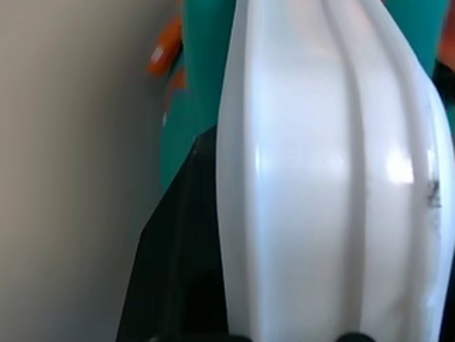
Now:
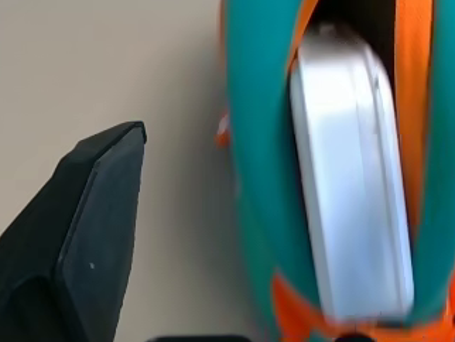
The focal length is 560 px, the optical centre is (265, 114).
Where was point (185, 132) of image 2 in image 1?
[113, 61]
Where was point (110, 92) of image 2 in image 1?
[36, 10]
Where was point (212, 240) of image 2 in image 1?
[130, 172]
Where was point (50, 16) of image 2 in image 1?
out of view
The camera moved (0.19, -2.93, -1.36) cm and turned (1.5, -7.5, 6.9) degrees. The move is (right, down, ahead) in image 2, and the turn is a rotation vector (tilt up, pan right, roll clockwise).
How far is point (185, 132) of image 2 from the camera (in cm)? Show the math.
Match in image 1: (113, 61)
Lens distortion: small
Without the rotation = (113, 61) rotated by (-1.5, 7.5, -6.9) degrees = (185, 91)
Parallax in y = 91 - 132 = -41 px
Pixels from centre = 91 - 114 = -23 px
Depth = (focal length * move down - pixels from centre * move ahead) / parallax = (560 * (-2.93) - (-23) * (-1.36)) / (-41) = (-1640.8 - 31.28) / (-41) = -1672.08 / (-41) = 40.8 cm
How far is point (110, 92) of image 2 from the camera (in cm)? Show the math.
Match in image 1: (36, 10)
Lens distortion: small
Without the rotation = (36, 10) rotated by (-1.5, 7.5, -6.9) degrees = (109, 52)
Parallax in y = 52 - 92 = -40 px
Pixels from centre = 52 - 114 = -62 px
Depth = (focal length * move down - pixels from centre * move ahead) / parallax = (560 * (-2.93) - (-62) * (-1.36)) / (-40) = (-1640.8 - 84.32) / (-40) = -1725.12 / (-40) = 43.1 cm
